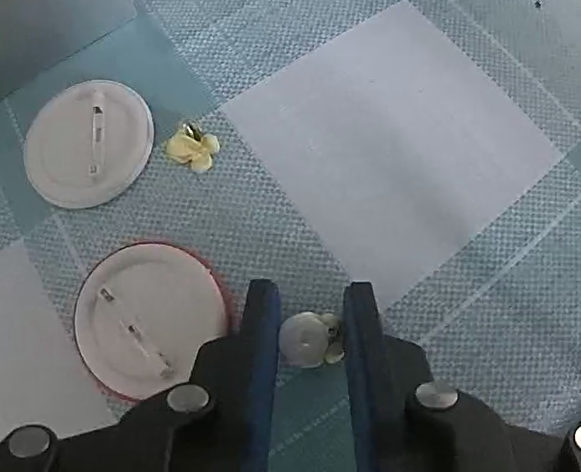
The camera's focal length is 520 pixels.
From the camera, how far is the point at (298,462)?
roughly 11.7 cm

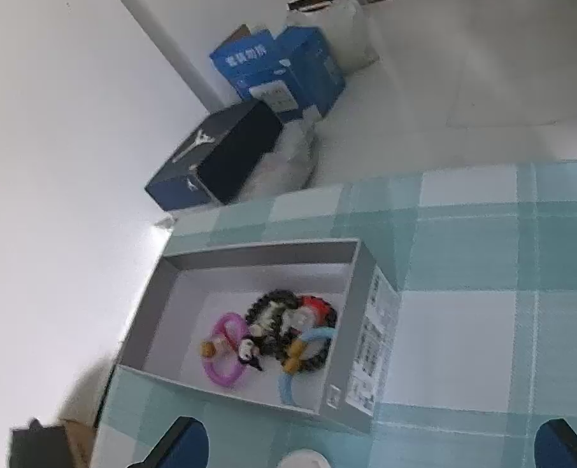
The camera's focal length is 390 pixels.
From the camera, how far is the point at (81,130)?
roughly 94.8 cm

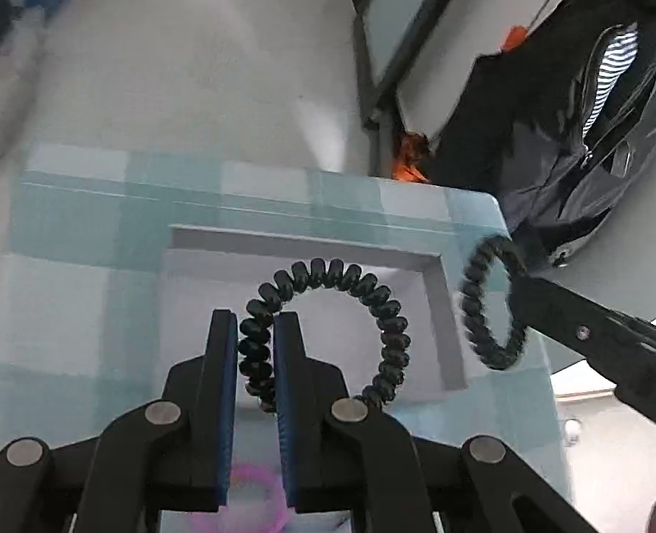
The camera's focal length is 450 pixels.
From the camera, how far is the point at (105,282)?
roughly 25.9 cm

